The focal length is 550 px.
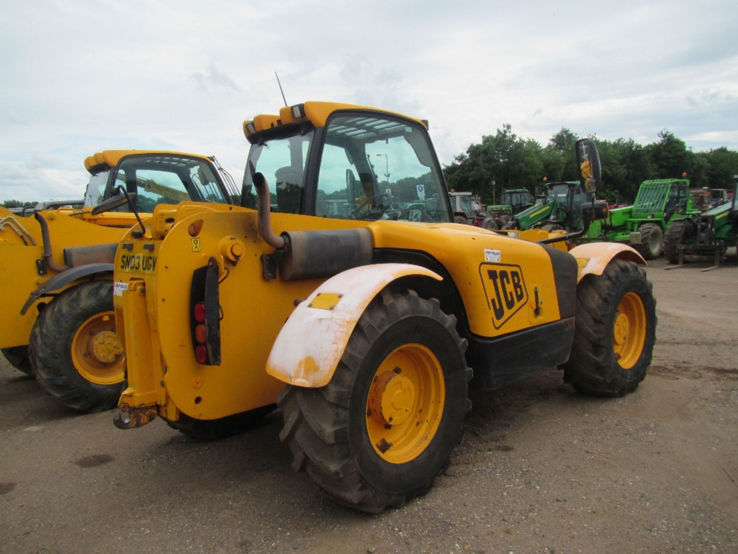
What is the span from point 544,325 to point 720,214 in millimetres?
13846

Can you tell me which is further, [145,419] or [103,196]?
[103,196]

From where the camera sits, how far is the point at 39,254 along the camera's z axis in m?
5.11

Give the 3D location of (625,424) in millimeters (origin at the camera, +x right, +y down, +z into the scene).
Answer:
(1812, 1037, 3877)

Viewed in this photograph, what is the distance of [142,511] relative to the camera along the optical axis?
9.54 feet

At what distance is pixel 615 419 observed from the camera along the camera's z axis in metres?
3.97

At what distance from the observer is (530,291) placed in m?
3.60

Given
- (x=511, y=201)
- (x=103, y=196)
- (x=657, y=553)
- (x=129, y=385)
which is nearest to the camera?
(x=657, y=553)

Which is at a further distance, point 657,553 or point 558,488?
point 558,488

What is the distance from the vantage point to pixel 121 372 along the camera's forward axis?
5.02 metres

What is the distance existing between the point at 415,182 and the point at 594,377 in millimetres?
2039

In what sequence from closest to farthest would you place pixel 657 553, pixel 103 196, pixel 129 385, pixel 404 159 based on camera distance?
1. pixel 657 553
2. pixel 129 385
3. pixel 404 159
4. pixel 103 196

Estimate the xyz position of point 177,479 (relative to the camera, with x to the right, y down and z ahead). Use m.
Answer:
(-1.14, 1.20, 3.26)

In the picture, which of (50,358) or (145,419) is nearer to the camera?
(145,419)

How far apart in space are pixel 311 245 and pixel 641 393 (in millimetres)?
3190

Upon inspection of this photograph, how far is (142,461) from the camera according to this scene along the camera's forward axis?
355 cm

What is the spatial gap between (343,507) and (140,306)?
146cm

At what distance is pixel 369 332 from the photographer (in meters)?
2.63

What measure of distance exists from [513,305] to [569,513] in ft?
4.04

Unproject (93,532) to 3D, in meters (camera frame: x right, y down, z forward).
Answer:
(-1.37, 1.27, 2.73)

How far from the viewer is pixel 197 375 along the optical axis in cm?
279

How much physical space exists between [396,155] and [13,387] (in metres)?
4.83

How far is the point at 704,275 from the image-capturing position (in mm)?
12734
